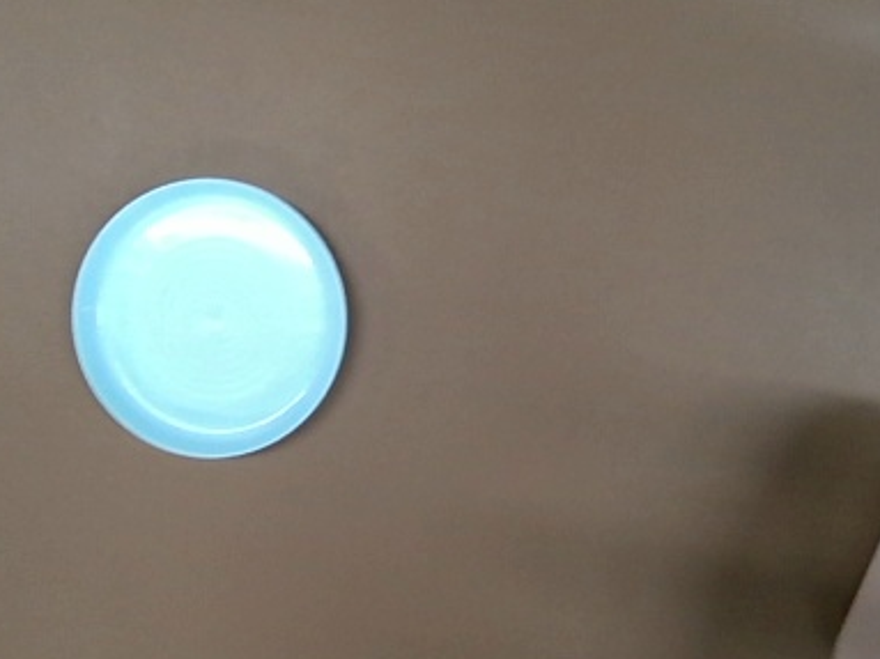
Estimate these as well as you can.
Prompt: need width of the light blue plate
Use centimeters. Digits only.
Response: 18.5

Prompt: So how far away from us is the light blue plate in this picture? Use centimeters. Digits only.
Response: 60.0

